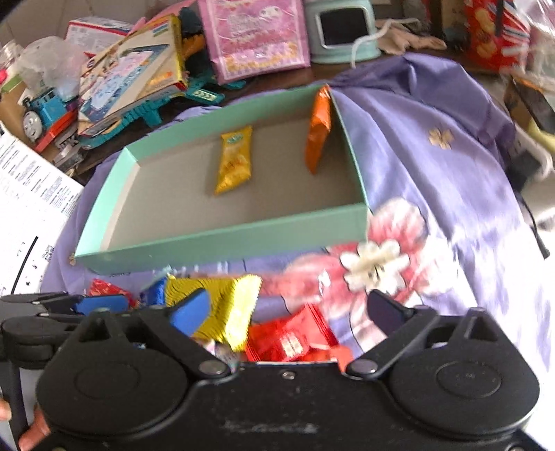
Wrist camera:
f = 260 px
lens-to-surface at (274, 391) distance (m):
0.049
the surface at (296, 16) z-depth (m):
0.403
distance from camera to the surface at (288, 105) (m):
0.365
nearest to cam (the surface at (405, 186)|the surface at (103, 102)):
surface at (405, 186)
the surface at (437, 152) behind the surface at (490, 336) (depth) (m):
0.233
measured distance the surface at (288, 105) to the surface at (405, 186) (m):
0.216
